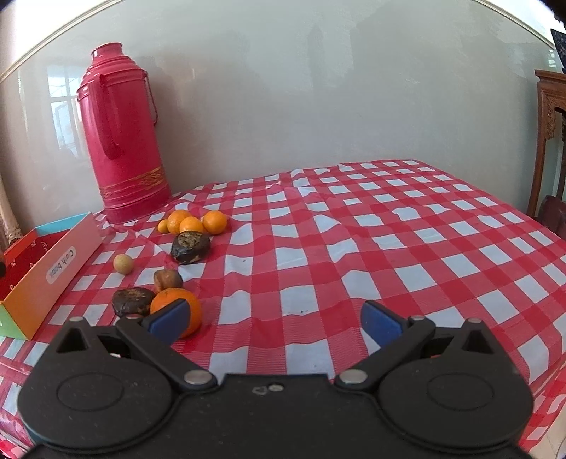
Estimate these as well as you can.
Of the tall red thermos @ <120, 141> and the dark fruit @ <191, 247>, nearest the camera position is the dark fruit.
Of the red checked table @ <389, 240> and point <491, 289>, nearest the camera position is point <491, 289>.
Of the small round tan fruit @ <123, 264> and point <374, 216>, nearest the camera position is the small round tan fruit @ <123, 264>.
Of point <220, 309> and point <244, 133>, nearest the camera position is point <220, 309>.
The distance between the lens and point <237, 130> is 53 cm.
